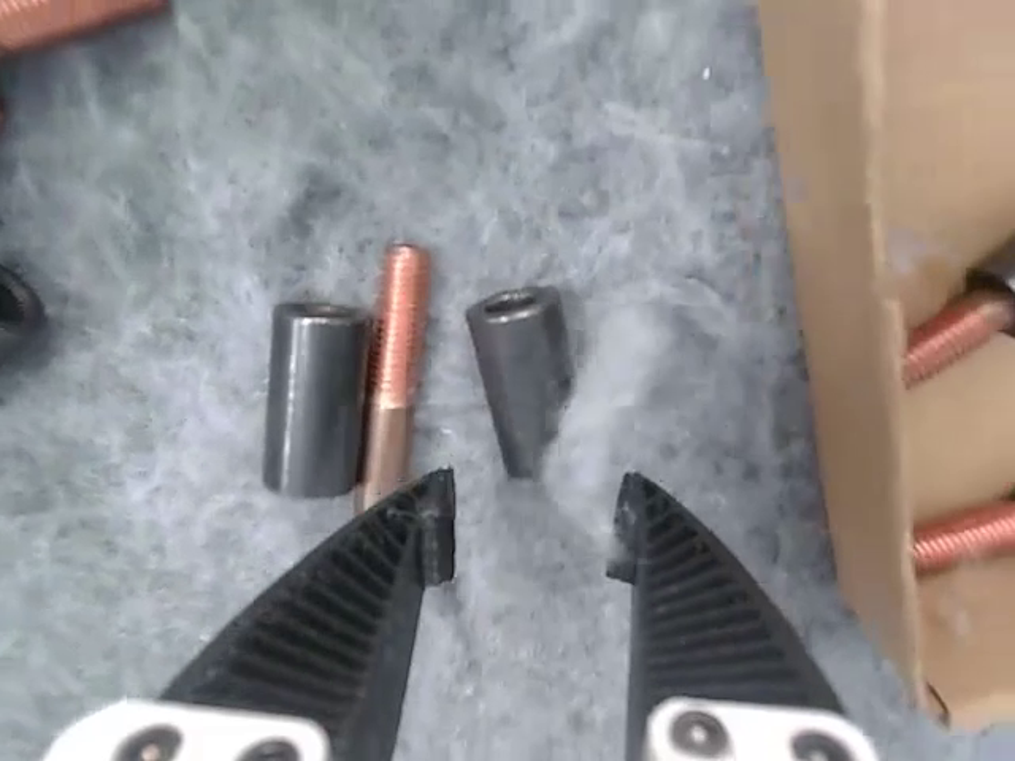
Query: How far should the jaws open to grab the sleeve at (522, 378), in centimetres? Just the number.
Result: 1.8
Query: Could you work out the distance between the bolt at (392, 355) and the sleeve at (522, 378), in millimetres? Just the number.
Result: 26
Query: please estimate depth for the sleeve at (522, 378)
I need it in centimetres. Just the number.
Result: 14.3
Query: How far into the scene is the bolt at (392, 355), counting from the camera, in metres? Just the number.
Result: 0.143
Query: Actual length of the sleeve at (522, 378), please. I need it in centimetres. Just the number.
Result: 3.4
